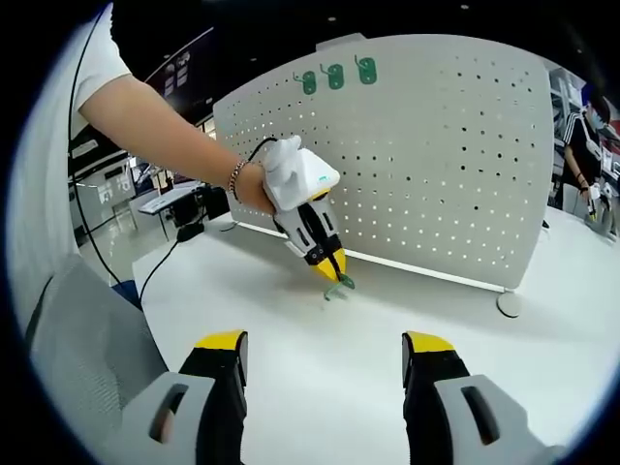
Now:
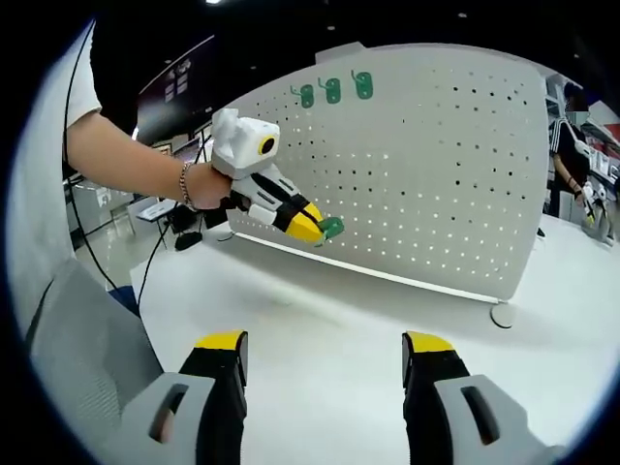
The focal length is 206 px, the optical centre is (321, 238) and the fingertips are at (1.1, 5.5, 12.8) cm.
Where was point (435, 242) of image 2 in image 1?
[441, 229]
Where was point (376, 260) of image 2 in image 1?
[381, 247]
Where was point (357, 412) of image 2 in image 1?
[360, 406]
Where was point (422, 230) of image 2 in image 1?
[428, 216]
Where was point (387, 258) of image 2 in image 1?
[393, 245]
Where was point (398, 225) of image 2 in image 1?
[404, 211]
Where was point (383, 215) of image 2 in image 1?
[388, 201]
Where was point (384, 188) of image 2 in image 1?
[388, 173]
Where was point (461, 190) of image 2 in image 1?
[467, 175]
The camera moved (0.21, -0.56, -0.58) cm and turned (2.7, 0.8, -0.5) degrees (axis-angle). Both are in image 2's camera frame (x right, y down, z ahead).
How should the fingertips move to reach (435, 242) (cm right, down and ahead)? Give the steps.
Match in image 1: (441, 229)
Lens distortion: too large to triangulate
Estimated depth ≈ 27.3 cm
Right of the camera ≈ 16.9 cm
Down from the camera ≈ 0.7 cm
Offset = (right, down, depth) - fingertips = (16.9, 0.7, 27.3) - (1.1, 5.5, 12.8) = (15.8, -4.8, 14.5) cm
Between the fingers? no
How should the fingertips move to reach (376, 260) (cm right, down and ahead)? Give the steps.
Match in image 1: (381, 247)
Lens distortion: small
With the camera's turn undone = (381, 247) rotated by (-2.7, -0.8, 0.5) degrees = (378, 257)
Parallax in y = 257 - 260 = -3 px, too small to triangulate
Estimated depth ≈ 34.6 cm
Right of the camera ≈ 9.4 cm
Down from the camera ≈ 3.8 cm
Offset = (right, down, depth) - fingertips = (9.4, 3.8, 34.6) - (1.1, 5.5, 12.8) = (8.3, -1.7, 21.8) cm
Between the fingers? no
